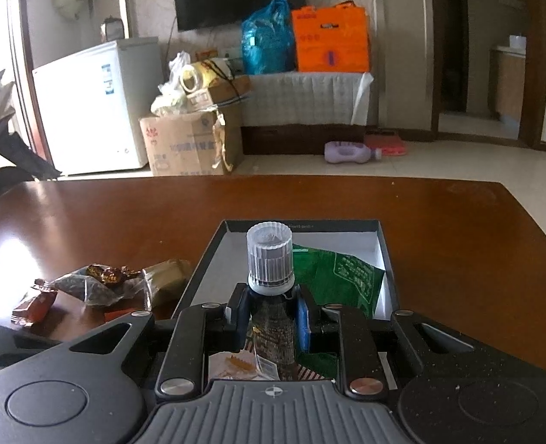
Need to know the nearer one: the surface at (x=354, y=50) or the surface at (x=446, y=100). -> The surface at (x=354, y=50)
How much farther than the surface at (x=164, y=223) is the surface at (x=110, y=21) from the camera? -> 1.11 meters
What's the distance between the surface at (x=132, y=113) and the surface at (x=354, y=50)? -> 1.39 meters
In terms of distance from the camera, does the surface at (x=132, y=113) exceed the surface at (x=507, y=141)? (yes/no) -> No
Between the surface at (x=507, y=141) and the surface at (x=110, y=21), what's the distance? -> 3.10 meters
